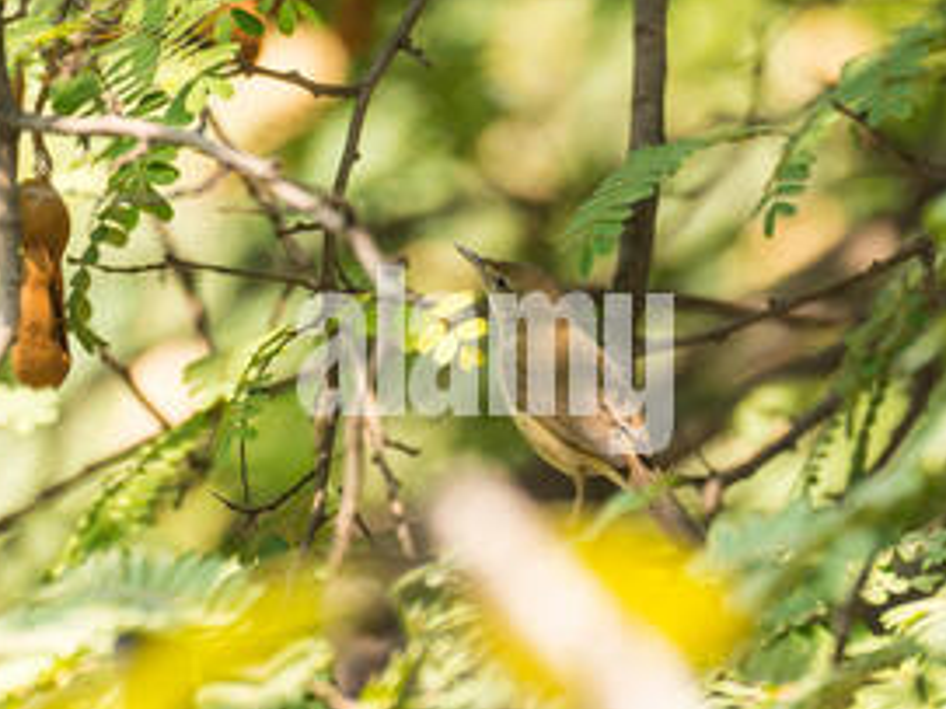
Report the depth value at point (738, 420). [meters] 1.175 meters
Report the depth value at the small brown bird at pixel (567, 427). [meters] 0.916 meters
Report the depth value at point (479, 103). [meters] 1.237 meters
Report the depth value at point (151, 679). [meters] 0.766 meters
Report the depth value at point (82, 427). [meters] 1.252 meters
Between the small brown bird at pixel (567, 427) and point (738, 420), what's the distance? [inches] 10.7 inches
